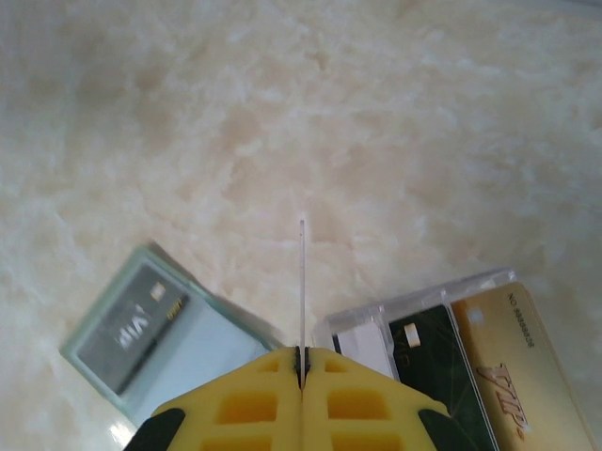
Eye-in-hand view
How far from the camera would you say the spot at pixel (265, 260) is?
Options: 0.474m | 0.168m | 0.282m | 0.100m
0.282m
How far is the spot at pixel (372, 360) from me, looking through this camera?
Options: 0.202m | 0.287m | 0.407m
0.202m
Is distance camera to the spot at pixel (256, 272) smaller than 0.1m?
Options: No | Yes
No
Which is closer to where the photo was taken from, the spot at pixel (439, 167) or the spot at pixel (120, 213)?
Options: the spot at pixel (120, 213) | the spot at pixel (439, 167)
the spot at pixel (439, 167)
